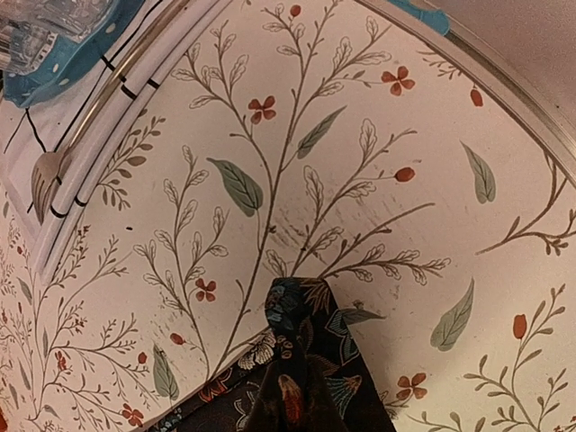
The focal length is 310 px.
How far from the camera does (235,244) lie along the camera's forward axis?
0.437 feet

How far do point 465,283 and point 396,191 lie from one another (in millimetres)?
48

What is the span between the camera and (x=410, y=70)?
0.387 feet

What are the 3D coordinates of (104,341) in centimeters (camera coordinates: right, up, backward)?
(-11.2, -7.7, -15.2)

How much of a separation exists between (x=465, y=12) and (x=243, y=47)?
141mm

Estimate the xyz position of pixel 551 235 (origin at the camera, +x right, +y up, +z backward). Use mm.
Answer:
(113, -9, -98)

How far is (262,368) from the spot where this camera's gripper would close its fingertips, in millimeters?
35

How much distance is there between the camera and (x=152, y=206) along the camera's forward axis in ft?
0.480

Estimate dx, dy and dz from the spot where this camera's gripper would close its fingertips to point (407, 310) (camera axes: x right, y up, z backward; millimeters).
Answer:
(46, 13, -20)

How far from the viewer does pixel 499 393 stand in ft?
0.325

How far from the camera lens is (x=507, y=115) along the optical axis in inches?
4.18

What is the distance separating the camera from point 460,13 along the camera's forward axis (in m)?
0.147

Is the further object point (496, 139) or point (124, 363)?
point (124, 363)

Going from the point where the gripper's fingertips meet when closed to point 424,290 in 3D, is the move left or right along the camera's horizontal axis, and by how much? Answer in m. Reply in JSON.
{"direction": "right", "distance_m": 0.053}

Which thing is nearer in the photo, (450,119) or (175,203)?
(450,119)

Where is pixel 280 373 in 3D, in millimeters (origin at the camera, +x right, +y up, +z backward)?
(-3, -47, -82)

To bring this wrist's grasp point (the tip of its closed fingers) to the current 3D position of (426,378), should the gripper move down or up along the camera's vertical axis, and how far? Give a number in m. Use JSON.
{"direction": "down", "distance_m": 0.018}

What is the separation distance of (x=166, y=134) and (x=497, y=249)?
0.164 meters

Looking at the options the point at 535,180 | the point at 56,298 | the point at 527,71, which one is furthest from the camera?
the point at 56,298

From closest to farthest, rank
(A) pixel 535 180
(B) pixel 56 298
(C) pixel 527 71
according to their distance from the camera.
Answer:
(A) pixel 535 180 → (C) pixel 527 71 → (B) pixel 56 298

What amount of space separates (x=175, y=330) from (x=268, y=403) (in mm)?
89

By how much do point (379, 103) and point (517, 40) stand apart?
10.9cm

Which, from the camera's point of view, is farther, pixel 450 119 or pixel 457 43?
pixel 457 43

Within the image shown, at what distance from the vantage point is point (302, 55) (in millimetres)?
131

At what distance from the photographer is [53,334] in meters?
0.167

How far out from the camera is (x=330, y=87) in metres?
0.127

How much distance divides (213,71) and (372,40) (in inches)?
3.13
